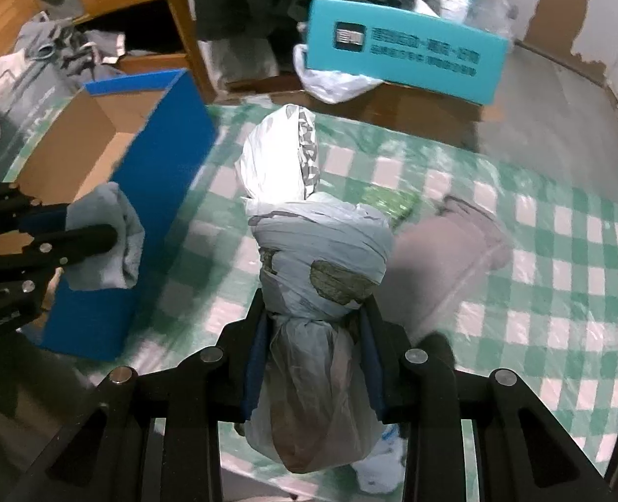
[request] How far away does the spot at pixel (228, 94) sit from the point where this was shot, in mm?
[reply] 790 mm
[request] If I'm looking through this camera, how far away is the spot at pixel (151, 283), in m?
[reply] 0.287 m
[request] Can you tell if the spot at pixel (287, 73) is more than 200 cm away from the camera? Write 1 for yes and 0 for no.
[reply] 0
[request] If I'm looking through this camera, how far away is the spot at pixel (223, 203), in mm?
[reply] 318 mm
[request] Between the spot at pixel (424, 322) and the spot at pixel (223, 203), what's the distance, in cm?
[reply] 23.5 cm
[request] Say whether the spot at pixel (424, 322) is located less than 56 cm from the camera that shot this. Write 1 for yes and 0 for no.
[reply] 1
